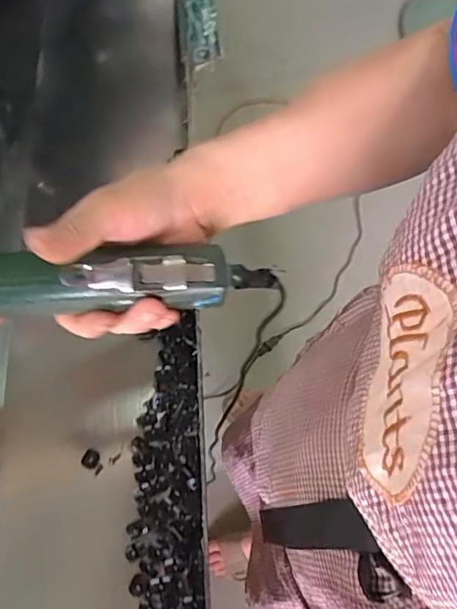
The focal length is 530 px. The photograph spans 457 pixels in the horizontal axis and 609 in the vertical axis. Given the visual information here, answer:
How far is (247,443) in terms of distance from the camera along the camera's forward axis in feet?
1.82

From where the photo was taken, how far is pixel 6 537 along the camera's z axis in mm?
598

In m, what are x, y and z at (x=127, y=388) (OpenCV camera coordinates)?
(-0.148, 0.124, 0.738)

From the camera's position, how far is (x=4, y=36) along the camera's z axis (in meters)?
0.70

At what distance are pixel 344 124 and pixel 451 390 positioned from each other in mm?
210

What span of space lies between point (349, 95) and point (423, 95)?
48mm

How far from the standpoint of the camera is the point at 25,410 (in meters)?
0.69

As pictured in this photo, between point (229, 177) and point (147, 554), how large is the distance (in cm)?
33.2

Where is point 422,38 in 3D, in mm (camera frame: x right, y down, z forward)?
(118, -163, 364)

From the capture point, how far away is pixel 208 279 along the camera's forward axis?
0.32m

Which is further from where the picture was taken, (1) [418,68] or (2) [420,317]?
(1) [418,68]

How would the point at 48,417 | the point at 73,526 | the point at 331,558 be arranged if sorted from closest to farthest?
the point at 331,558 → the point at 73,526 → the point at 48,417

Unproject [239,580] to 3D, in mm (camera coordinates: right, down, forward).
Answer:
(21, 585, 1064)

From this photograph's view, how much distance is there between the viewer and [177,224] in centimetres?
33.3

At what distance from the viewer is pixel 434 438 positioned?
216 mm

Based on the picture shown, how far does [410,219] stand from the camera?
27.7 cm

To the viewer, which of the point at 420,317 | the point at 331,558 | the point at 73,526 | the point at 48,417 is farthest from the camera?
the point at 48,417

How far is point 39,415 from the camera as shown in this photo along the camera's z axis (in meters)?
0.70

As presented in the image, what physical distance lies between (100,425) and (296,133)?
19.89 inches

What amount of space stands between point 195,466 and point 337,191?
27.8 centimetres

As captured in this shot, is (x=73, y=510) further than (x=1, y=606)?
Yes

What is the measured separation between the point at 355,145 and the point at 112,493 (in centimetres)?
52.2

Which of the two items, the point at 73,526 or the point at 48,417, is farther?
the point at 48,417
